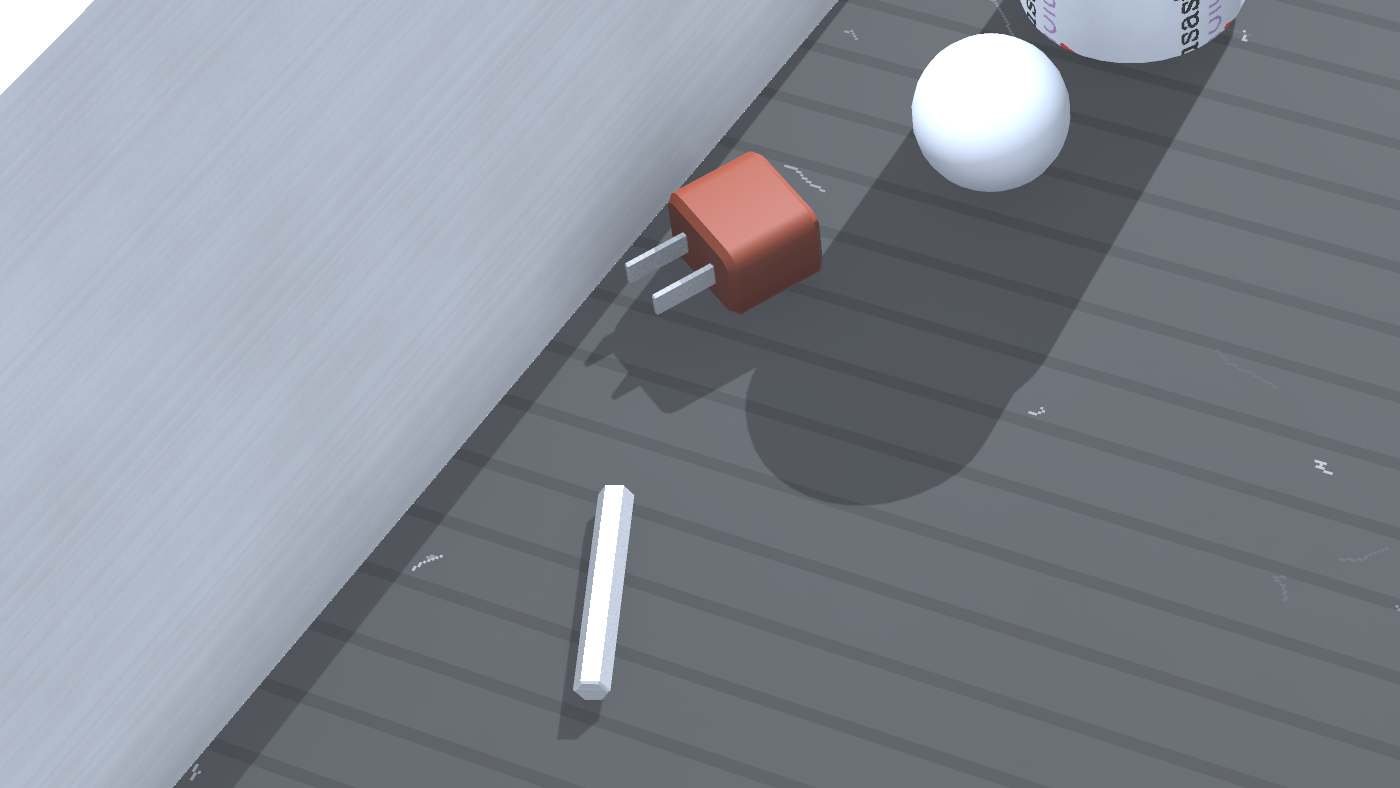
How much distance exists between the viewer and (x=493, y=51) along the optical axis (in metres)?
0.90

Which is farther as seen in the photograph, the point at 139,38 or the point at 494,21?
the point at 494,21

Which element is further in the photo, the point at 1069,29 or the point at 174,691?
the point at 1069,29

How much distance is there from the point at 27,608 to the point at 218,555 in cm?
6.8

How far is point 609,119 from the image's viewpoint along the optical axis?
966mm

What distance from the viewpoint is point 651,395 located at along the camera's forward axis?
97.3cm

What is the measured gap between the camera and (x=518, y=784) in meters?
0.91

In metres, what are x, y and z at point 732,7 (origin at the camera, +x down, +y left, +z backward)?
(-0.098, -0.008, -0.999)

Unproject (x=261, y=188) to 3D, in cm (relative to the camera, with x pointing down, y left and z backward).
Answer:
(-4.4, 9.3, -84.2)

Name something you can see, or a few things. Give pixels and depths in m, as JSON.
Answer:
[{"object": "charger", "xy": [736, 237], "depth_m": 0.971}]

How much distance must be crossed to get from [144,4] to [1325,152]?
1.149 ft

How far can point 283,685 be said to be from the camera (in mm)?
928

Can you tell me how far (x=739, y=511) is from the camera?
948 mm

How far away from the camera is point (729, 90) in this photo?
1.02m

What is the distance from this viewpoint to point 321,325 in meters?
0.89

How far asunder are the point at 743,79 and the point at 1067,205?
0.09 m

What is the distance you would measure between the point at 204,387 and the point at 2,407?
2.80 inches
